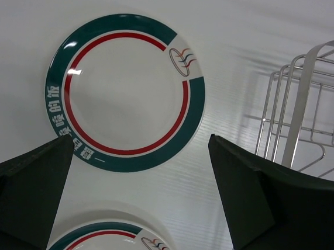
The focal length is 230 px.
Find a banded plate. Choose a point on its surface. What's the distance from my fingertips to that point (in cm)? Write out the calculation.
Where the fingertips would meet: pixel (139, 139), depth ≈ 14.9 cm
Banded plate: pixel (125, 90), depth ≈ 30.1 cm
Ahead = object depth − fingertip depth = 30.1 − 14.9 = 15.2 cm
Right of the fingertips ≈ -2.6 cm
Down from the fingertips ≈ -4.5 cm
Straight-line distance = √(ahead² + right² + down²) = √(15.2² + (-2.6)² + (-4.5)²) = 16.1 cm
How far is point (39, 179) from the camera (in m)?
0.103
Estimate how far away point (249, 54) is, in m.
0.315
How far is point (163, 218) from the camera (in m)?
0.310
